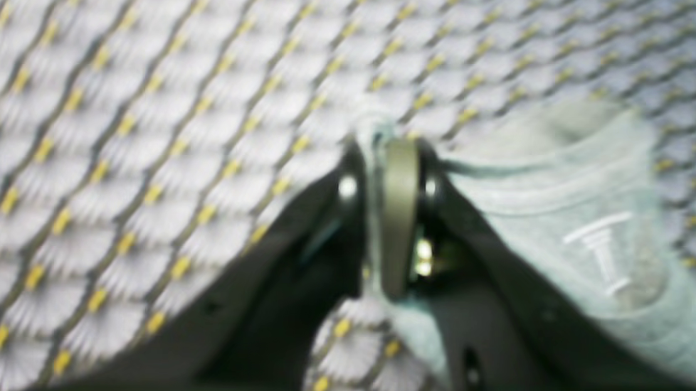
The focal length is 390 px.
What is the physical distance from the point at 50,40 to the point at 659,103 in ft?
1.162

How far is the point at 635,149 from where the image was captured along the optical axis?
0.741ft

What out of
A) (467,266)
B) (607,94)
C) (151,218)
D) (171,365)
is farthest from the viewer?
(607,94)

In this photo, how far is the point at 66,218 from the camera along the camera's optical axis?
0.183 meters

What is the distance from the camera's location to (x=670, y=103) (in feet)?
0.785

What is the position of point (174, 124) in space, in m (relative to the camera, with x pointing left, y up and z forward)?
(0.084, 0.035, 0.196)

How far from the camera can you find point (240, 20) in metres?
0.210

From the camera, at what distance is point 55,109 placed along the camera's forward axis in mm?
192

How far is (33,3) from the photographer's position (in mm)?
200

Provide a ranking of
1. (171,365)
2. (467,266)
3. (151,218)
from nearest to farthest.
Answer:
(171,365) → (467,266) → (151,218)

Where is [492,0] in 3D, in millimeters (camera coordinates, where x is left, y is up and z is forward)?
(-91, 123, 233)

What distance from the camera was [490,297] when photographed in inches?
2.65

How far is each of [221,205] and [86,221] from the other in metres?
0.058

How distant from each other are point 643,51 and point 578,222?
137mm

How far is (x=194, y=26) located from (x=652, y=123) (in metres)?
0.282

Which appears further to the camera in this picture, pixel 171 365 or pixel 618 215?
pixel 618 215

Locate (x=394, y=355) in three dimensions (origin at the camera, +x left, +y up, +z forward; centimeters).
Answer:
(-2.3, -7.7, 18.7)

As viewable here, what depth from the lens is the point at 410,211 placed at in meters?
0.096

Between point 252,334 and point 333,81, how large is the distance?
6.66 inches

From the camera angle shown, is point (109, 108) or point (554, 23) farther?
point (554, 23)

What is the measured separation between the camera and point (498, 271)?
6.9cm

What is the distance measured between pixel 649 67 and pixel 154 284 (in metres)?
0.323

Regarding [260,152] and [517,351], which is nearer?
[517,351]
